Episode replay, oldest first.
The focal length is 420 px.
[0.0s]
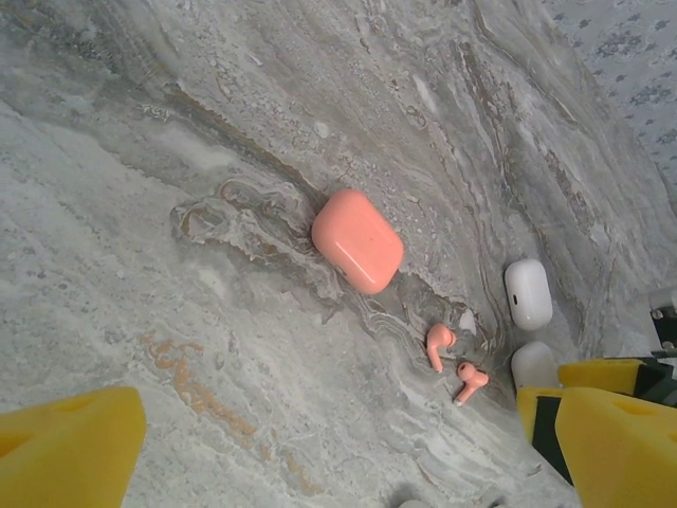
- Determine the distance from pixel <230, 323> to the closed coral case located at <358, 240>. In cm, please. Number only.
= 8.2
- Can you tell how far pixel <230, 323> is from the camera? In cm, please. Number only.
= 20.2
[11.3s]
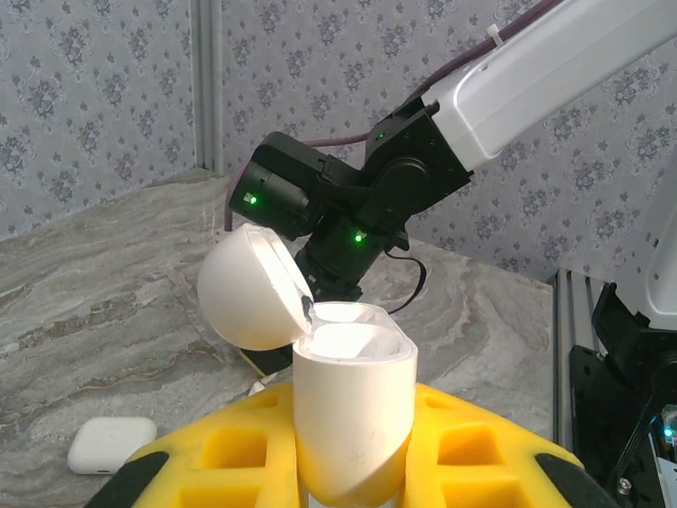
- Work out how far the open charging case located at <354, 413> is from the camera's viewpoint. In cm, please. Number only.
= 6.2
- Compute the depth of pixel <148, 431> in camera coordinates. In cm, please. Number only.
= 33.5
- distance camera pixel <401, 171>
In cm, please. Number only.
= 27.5
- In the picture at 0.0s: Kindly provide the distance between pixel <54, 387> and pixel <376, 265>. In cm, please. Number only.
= 16.0
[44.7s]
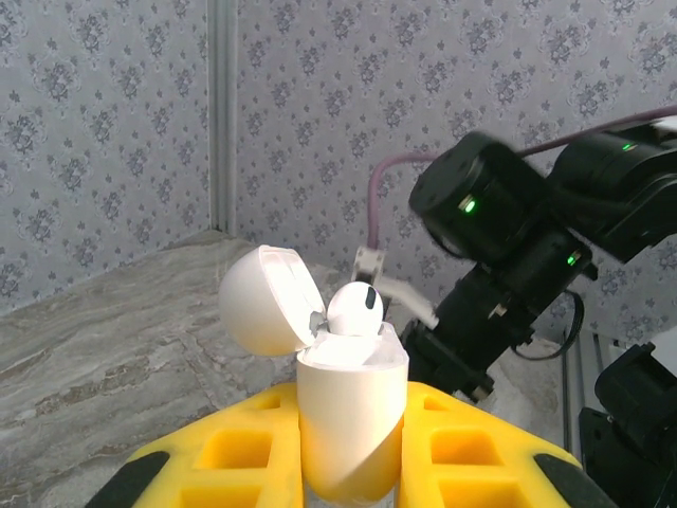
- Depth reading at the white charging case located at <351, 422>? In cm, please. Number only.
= 7.0
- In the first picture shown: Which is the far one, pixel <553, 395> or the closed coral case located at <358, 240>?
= pixel <553, 395>
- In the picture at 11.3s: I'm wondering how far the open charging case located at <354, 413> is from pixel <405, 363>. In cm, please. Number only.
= 1.1
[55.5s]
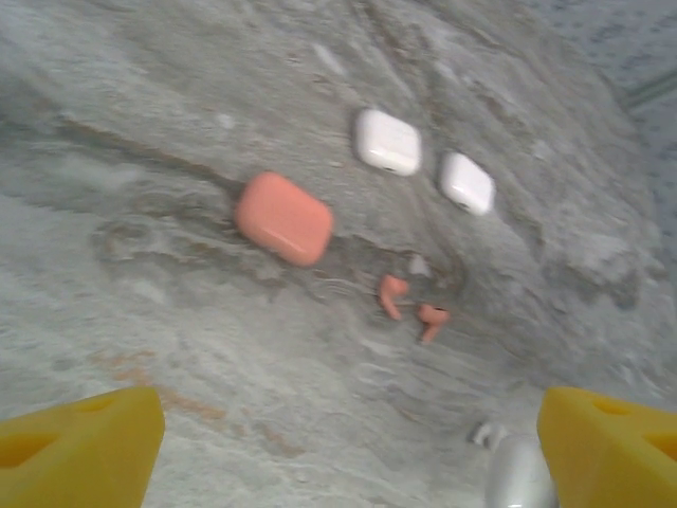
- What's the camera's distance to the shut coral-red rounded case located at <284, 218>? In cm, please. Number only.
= 24.6
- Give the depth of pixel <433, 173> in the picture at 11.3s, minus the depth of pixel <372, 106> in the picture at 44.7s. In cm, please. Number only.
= -44.4
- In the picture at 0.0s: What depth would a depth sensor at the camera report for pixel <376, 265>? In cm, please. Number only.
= 24.0
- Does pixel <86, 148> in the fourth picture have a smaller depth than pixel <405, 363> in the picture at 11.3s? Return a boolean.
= False
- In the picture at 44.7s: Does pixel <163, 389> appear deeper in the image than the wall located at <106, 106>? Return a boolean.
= False
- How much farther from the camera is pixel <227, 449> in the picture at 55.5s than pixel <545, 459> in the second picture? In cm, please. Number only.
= 15.7
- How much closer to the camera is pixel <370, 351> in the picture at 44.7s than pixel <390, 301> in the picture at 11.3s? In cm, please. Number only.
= 48.3
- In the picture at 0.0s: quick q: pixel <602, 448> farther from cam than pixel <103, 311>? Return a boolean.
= False
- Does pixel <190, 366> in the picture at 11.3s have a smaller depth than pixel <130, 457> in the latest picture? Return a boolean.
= False
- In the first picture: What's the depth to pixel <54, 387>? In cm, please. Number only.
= 15.6
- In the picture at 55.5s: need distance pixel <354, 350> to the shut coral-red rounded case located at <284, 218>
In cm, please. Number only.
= 10.1
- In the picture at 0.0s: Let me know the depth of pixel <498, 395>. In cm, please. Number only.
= 32.9
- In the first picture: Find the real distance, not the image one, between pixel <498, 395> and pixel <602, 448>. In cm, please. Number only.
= 26.8
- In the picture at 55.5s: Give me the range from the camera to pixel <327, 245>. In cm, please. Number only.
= 28.4
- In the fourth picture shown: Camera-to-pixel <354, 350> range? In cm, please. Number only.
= 27.8
